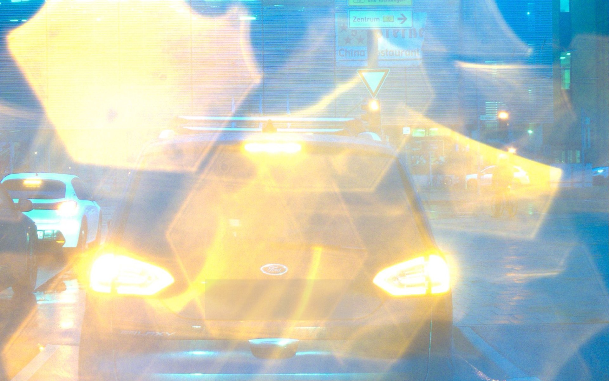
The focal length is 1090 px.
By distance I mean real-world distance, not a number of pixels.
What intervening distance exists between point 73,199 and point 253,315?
1369 centimetres

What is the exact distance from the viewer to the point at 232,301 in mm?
4759

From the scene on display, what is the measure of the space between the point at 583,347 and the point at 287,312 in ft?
17.1

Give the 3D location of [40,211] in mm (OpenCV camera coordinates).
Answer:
(-4283, 404, 17749)

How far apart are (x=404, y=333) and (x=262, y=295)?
25.2 inches

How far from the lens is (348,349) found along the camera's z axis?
4.66 m

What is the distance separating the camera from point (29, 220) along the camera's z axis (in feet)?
58.1

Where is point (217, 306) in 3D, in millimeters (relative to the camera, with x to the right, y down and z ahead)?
(-359, 503, 4597)

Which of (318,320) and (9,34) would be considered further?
(9,34)

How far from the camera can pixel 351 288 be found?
4.71m

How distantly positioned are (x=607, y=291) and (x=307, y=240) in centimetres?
863

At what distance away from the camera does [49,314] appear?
17.7 meters

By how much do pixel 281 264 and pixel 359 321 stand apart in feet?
1.35

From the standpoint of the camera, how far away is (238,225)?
4.74 meters

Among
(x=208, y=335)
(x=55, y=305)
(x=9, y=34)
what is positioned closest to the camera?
(x=208, y=335)

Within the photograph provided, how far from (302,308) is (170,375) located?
0.63 m

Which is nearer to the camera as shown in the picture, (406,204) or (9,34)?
(406,204)

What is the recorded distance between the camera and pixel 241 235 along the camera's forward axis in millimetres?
4676

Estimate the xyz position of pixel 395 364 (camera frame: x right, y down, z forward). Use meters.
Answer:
(0.41, 0.77, 4.76)

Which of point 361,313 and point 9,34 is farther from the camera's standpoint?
point 9,34

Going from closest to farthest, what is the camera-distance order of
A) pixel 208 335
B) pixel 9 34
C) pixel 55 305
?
1. pixel 208 335
2. pixel 55 305
3. pixel 9 34

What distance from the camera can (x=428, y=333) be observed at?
4.72 metres

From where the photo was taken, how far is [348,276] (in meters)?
4.72
